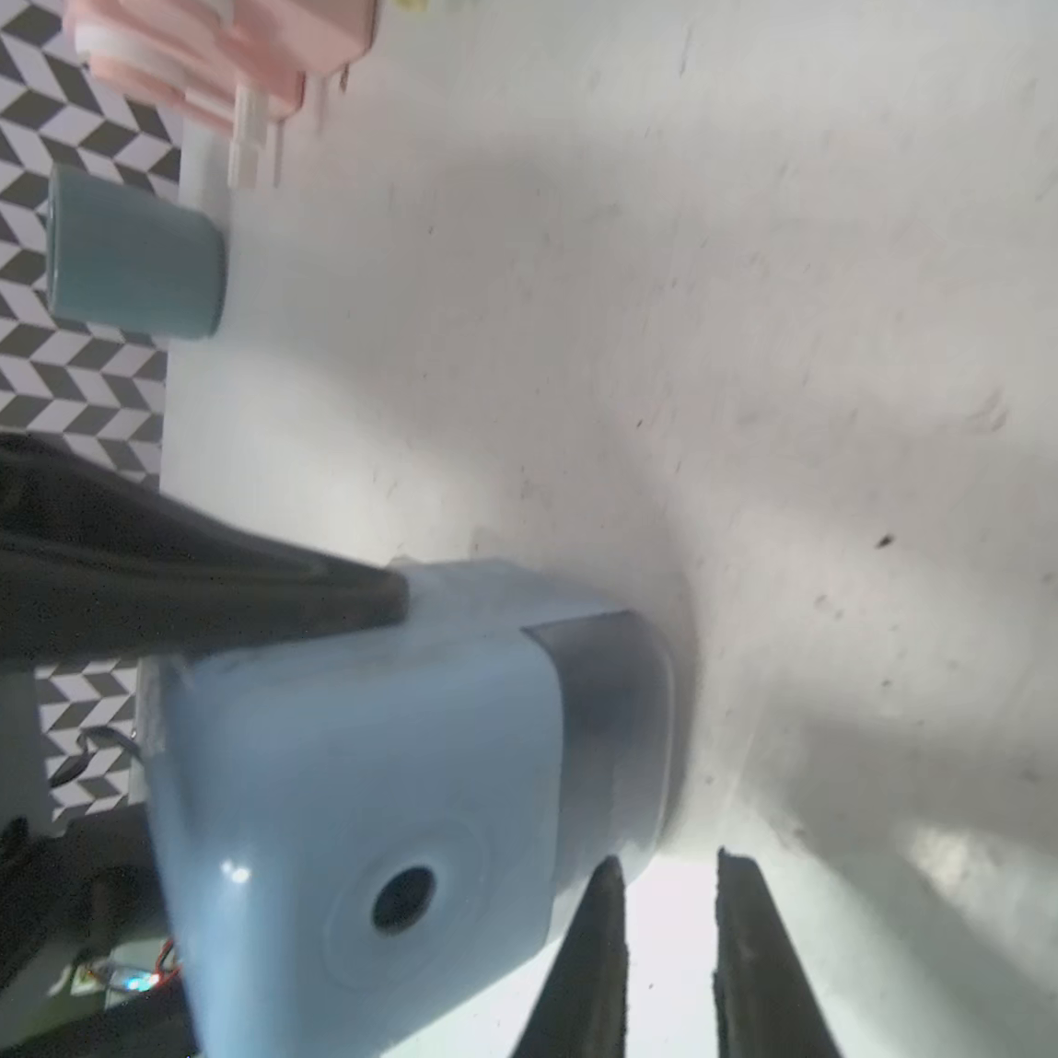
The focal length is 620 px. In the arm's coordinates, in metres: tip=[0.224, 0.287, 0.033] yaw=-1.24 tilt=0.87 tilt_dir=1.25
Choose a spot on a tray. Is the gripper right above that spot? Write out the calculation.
Tray: pixel (602, 717)
Where the gripper would land: (745, 818)
Gap right in the picture ≈ -0.014 m
Gap up in the picture ≈ 0.018 m
Picture right, in the arm's axes = (cos(yaw), sin(yaw)) = (cos(-1.24), sin(-1.24)) = (0.325, -0.946)
Picture up, in the arm's axes = (-sin(yaw), cos(yaw)) = (0.946, 0.325)
Move = gap right × picture right + gap up × picture up = -0.014 × (0.325, -0.946) + 0.018 × (0.946, 0.325) = (0.012, 0.019) m
New position = tip + move = (0.224, 0.287) + (0.012, 0.019) = (0.236, 0.306) m
Length of the move = √(0.012² + 0.019²) = 0.022 m
Lined up (within 0.02 m)? 0.022 ≥ 0.02, so no
